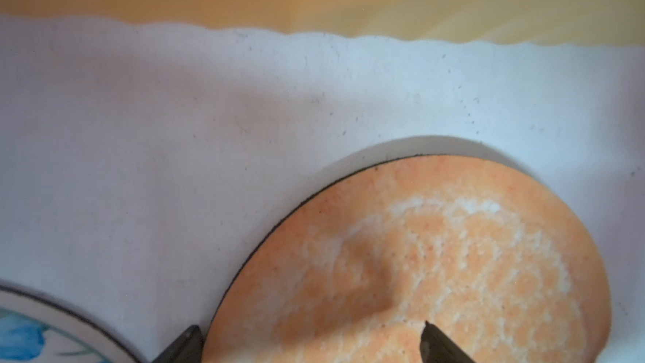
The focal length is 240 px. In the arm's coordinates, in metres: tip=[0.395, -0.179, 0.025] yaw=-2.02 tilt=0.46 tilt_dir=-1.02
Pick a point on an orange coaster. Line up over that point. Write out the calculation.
Orange coaster: at (441, 239)
Where the gripper would land: (303, 327)
Offset right in the image ≈ 0.067 m
Offset up in the image ≈ 0.031 m
Image right, in the arm's axes = (cos(yaw), sin(yaw)) = (cos(-2.02), sin(-2.02)) = (-0.434, -0.901)
Image up, in the arm's axes = (-sin(yaw), cos(yaw)) = (0.901, -0.434)
Move = offset right × image right + offset up × image up = 0.067 × (-0.434, -0.901) + 0.031 × (0.901, -0.434) = (-0.001, -0.074) m
New position = tip + move = (0.395, -0.179) + (-0.001, -0.074) = (0.394, -0.253) m
Distance to move = √((-0.001)² + (-0.074)²) = 0.074 m
Lined up to begin with (within 0.02 m)? 0.074 ≥ 0.02, so no
